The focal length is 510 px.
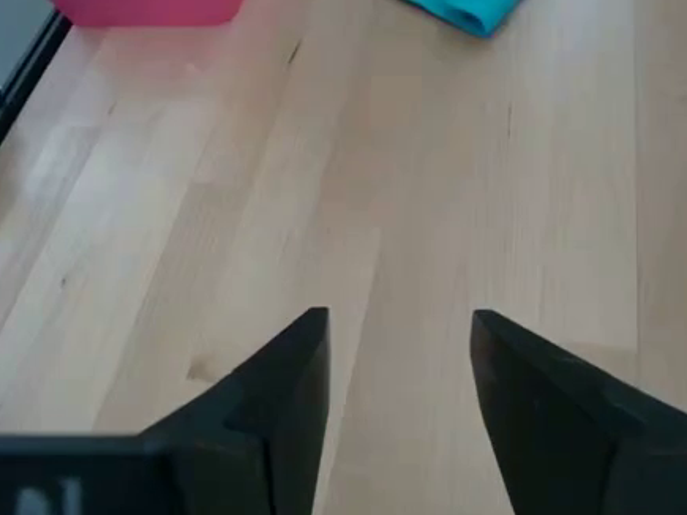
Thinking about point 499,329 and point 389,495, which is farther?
point 389,495

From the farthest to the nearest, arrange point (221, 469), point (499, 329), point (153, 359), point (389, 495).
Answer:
1. point (153, 359)
2. point (389, 495)
3. point (499, 329)
4. point (221, 469)

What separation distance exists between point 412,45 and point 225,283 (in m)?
0.224

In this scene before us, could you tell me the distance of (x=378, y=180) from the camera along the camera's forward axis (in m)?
0.331

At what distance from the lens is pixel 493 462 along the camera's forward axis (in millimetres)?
244

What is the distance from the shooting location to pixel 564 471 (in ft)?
0.216

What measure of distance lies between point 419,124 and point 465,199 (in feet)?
0.222

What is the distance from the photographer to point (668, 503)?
0.046 metres

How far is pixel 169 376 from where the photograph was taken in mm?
294

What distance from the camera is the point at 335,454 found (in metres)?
0.259

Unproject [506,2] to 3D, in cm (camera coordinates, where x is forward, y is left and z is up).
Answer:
(36.8, -11.8, 18.5)

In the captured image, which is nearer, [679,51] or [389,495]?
[389,495]

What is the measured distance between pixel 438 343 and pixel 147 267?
190mm

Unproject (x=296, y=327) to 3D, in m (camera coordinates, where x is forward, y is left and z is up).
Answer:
(0.099, 0.009, -0.014)

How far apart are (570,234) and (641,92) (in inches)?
4.67

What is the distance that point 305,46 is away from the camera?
40.0cm

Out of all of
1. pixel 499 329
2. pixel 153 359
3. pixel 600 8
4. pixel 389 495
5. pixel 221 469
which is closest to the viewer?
pixel 221 469

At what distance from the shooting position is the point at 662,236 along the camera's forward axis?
11.07 inches

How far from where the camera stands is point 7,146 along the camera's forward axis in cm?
40.8

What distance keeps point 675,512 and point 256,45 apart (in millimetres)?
425

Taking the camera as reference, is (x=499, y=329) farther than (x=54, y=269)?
No

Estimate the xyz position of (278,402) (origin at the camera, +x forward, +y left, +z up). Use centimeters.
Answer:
(7.1, 0.9, -2.0)
